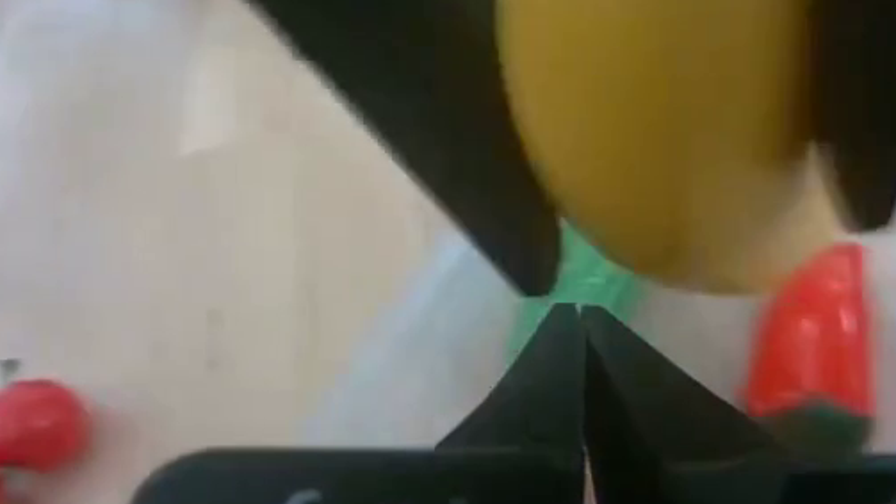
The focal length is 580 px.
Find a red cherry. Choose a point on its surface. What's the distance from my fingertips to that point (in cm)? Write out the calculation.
Where the fingertips would meet: pixel (574, 349), depth ≈ 10.9 cm
Red cherry: pixel (27, 428), depth ≈ 15.8 cm
Forward = object depth − fingertip depth = 15.8 − 10.9 = 4.9 cm
Right of the fingertips ≈ -14.6 cm
Down from the fingertips ≈ 3.0 cm
Total distance = √(forward² + right² + down²) = √(4.9² + (-14.6)² + 3.0²) = 15.7 cm
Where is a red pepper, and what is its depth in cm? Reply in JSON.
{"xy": [807, 396], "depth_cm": 14.2}
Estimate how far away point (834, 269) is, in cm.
16.4
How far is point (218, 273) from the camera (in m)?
0.21
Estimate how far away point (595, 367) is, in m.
0.08
